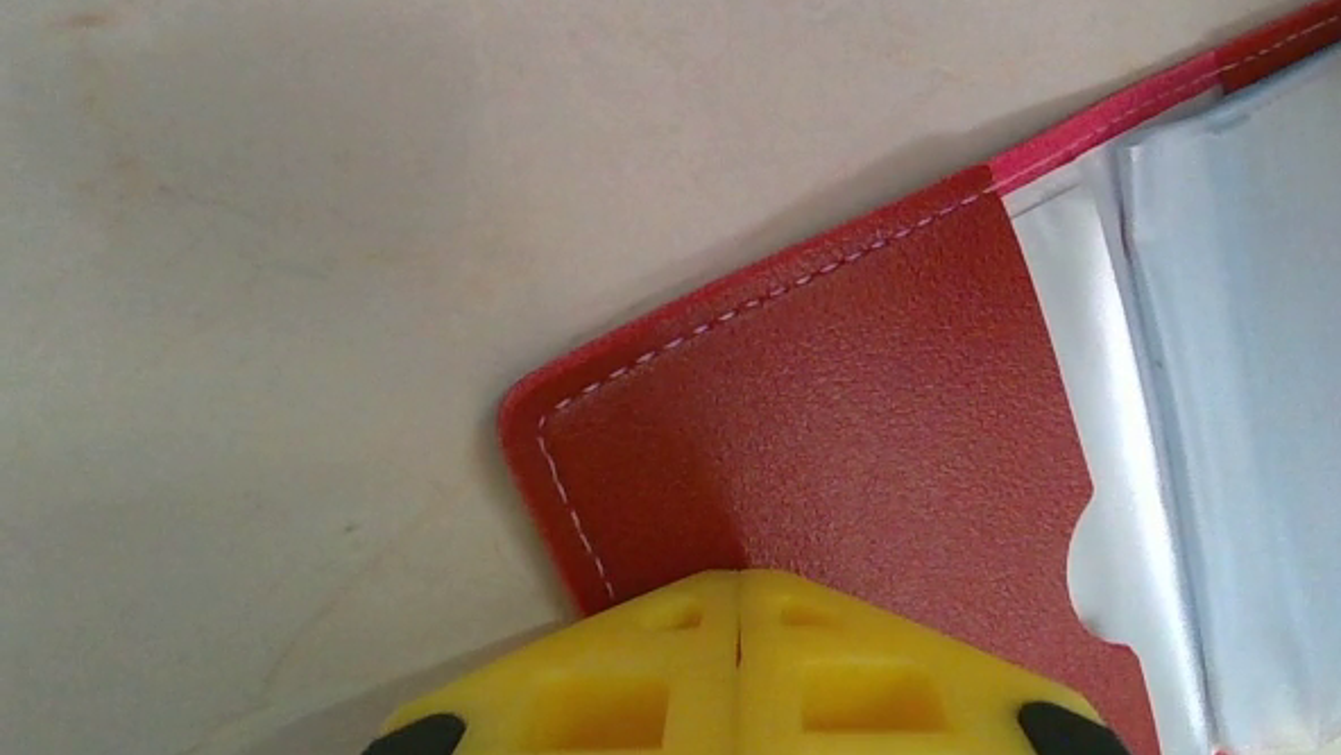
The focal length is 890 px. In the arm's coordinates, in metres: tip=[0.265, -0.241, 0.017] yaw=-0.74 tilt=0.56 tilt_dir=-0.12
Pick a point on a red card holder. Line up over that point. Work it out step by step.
Red card holder: at (843, 418)
Going straight down, the gripper lands at: (731, 604)
Gap right in the image ≈ 0.011 m
Gap up in the image ≈ 0.021 m
Image right, in the arm's axes = (cos(yaw), sin(yaw)) = (cos(-0.74), sin(-0.74)) = (0.738, -0.674)
Image up, in the arm's axes = (-sin(yaw), cos(yaw)) = (0.674, 0.738)
Move = gap right × image right + gap up × image up = 0.011 × (0.738, -0.674) + 0.021 × (0.674, 0.738) = (0.022, 0.008) m
Target = tip + move = (0.265, -0.241) + (0.022, 0.008) = (0.287, -0.233) m
Distance to move = √(0.022² + 0.008²) = 0.023 m
Lined up already (within 0.02 m)? 0.023 ≥ 0.02, so no
